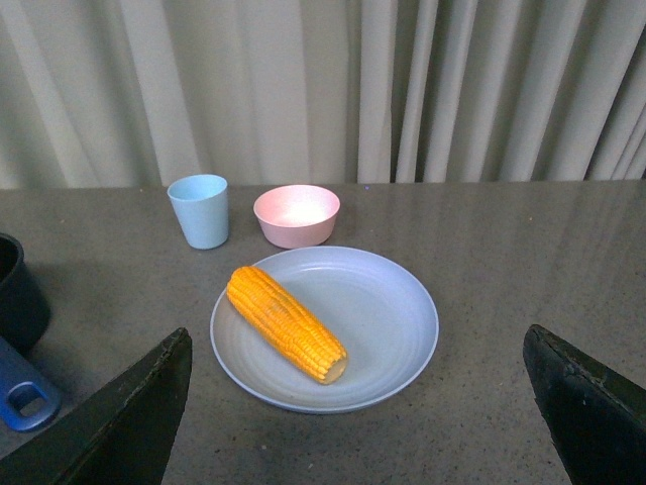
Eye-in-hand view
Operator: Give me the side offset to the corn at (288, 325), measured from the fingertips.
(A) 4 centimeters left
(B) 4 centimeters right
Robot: (A)
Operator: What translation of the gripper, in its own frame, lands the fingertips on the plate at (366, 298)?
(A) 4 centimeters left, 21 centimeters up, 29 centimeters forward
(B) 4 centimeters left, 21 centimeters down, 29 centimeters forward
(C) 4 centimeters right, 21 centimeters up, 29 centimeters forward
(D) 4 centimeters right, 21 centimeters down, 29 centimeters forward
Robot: (D)
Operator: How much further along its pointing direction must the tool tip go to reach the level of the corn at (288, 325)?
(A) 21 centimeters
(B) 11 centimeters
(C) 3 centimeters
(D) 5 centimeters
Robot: (A)
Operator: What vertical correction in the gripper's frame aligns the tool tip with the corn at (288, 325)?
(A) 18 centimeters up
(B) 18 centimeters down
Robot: (B)
